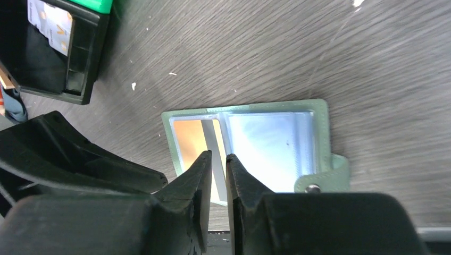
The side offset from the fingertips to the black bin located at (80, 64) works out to 146 mm to the left.
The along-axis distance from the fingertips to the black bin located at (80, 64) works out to 125 mm.
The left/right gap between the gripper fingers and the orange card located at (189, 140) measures 31 mm to the left.
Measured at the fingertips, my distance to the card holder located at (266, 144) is 58 mm.
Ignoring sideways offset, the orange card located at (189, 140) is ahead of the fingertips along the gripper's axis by 62 mm.
